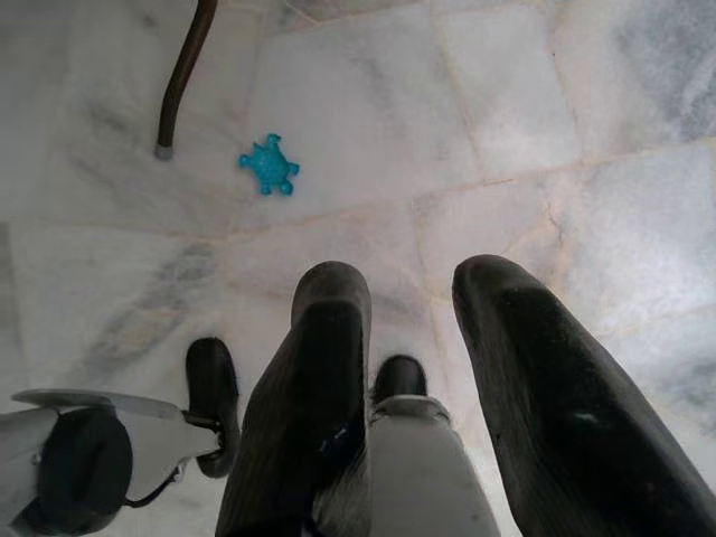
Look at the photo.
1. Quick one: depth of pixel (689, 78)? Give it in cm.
61.6 cm.
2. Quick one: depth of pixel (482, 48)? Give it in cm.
63.4 cm.
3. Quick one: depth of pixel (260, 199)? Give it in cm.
64.4 cm.
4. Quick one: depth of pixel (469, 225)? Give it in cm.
62.3 cm.
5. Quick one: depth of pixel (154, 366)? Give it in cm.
65.1 cm.
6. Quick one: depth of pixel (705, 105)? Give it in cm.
61.4 cm.
